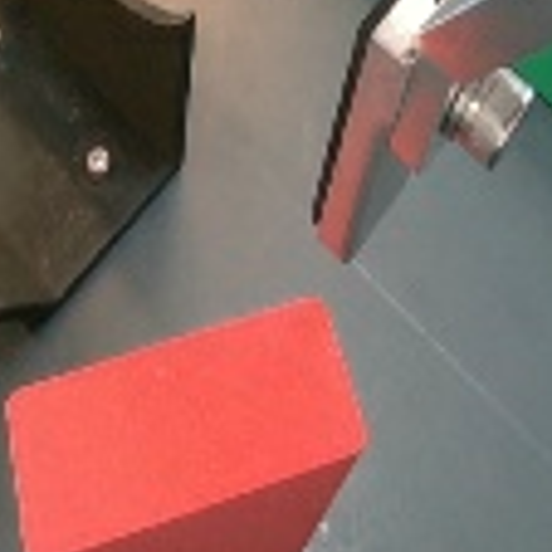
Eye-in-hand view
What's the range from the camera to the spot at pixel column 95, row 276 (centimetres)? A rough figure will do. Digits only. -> 32
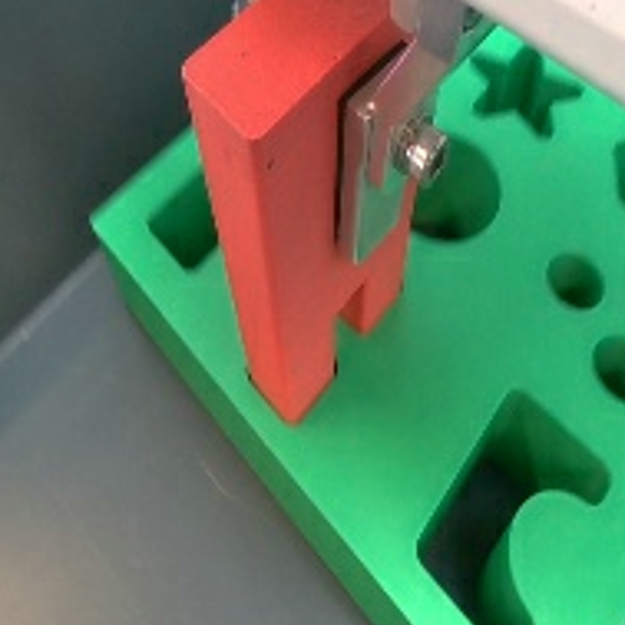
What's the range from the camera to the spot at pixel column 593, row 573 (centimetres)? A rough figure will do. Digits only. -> 17
